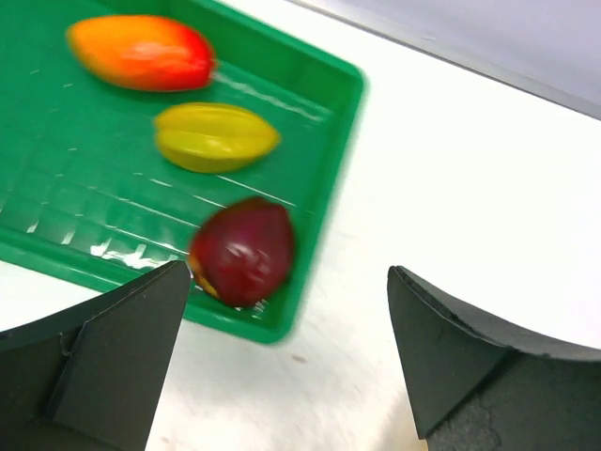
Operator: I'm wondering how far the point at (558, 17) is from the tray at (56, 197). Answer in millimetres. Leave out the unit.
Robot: 523
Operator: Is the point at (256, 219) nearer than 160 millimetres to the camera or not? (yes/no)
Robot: No
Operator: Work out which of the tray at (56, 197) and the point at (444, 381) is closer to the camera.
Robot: point at (444, 381)
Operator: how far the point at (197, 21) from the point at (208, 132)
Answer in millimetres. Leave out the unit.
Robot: 111
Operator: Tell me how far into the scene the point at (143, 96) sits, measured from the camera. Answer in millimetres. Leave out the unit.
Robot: 333
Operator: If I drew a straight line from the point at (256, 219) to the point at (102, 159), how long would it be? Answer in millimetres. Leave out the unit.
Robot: 153
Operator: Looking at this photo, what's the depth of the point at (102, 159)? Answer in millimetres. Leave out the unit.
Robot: 315
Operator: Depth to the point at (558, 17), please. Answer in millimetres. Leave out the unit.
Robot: 388
